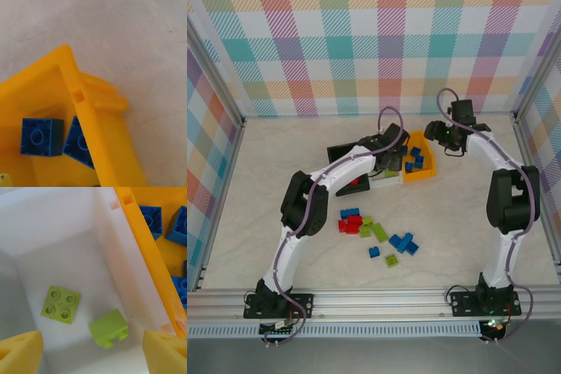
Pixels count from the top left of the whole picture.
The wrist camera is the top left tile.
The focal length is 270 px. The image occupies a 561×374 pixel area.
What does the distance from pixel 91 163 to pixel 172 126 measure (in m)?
0.067

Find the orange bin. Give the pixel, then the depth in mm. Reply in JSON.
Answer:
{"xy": [107, 139], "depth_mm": 166}

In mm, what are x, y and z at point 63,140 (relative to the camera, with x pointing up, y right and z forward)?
(-42, -26, 241)

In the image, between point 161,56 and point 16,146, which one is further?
point 16,146

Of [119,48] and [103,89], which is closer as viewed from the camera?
[103,89]

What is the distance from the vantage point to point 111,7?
0.240m

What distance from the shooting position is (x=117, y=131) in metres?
0.195

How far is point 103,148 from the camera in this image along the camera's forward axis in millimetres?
151

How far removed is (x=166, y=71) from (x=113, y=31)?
0.197 ft

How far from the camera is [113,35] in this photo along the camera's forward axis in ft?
0.775

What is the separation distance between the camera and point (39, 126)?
23.6 centimetres

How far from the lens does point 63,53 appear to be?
0.168m

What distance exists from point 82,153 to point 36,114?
0.059m

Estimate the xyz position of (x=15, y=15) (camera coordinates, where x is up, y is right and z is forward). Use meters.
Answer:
(0.086, -0.086, 0.293)

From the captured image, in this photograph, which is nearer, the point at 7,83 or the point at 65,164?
the point at 7,83

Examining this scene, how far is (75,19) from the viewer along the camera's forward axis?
0.256m

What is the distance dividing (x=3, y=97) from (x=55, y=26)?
0.106 metres

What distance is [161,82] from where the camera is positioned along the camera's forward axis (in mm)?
213
